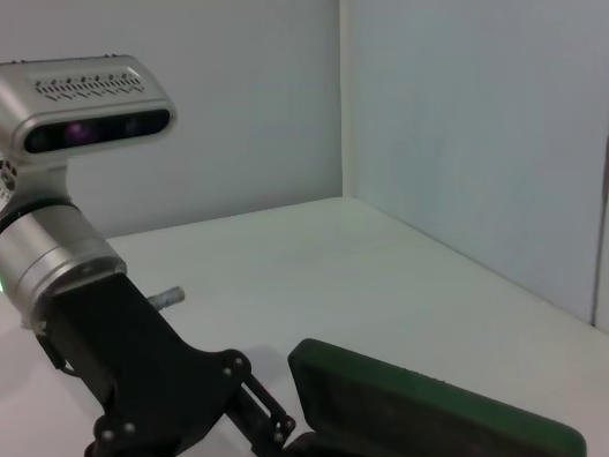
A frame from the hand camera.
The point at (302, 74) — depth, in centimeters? 78.4cm
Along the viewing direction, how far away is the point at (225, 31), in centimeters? 73.4cm
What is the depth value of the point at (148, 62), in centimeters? 71.5cm
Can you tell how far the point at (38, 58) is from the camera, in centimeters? 67.6cm
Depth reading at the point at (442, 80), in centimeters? 64.0cm
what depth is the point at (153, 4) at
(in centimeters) 69.7cm
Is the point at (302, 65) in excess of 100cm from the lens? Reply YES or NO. NO
